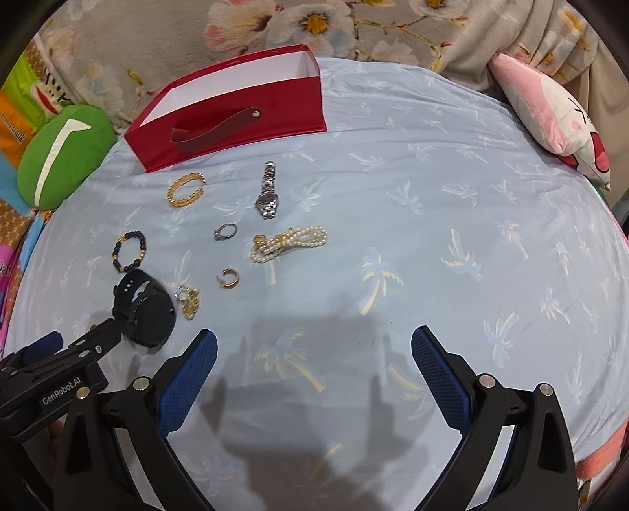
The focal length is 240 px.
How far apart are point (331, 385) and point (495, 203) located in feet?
0.90

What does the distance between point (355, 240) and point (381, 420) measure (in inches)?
5.91

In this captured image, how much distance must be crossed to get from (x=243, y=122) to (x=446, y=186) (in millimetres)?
286

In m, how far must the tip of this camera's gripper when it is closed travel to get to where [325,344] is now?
0.04

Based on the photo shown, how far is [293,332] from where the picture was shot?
0.17 metres

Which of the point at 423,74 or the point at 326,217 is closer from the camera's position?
the point at 326,217

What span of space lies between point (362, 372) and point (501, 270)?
6.49 inches

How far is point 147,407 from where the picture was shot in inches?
2.14

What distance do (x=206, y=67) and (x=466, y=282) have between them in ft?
2.01

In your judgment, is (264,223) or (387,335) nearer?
(387,335)

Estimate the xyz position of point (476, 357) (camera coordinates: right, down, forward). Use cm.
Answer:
(12.4, 7.2, 14.9)

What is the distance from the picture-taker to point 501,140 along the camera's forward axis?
1.076ft

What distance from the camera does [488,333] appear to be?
15.7 cm

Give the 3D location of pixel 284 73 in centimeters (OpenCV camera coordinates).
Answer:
(-7.0, -42.3, 41.6)

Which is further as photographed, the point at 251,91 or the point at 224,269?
the point at 251,91

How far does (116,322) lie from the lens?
12.9 centimetres

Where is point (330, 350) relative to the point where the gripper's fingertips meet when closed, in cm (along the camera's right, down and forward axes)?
(0.9, 2.4, 3.7)

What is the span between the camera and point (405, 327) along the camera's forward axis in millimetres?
170

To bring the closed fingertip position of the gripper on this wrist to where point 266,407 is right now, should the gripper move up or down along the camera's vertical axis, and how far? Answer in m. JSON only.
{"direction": "down", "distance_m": 0.063}

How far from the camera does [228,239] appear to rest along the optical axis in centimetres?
22.9

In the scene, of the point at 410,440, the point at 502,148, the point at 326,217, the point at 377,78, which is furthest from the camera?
the point at 377,78

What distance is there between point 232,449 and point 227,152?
360 mm

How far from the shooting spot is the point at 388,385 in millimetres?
148

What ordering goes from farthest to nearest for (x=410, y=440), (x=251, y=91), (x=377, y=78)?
(x=377, y=78) > (x=251, y=91) > (x=410, y=440)

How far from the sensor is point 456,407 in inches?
2.48

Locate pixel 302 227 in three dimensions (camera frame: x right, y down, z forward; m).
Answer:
(-0.013, -0.035, 0.228)

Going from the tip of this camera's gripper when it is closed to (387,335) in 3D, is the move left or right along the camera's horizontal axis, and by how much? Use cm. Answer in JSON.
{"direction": "right", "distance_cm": 5.1}
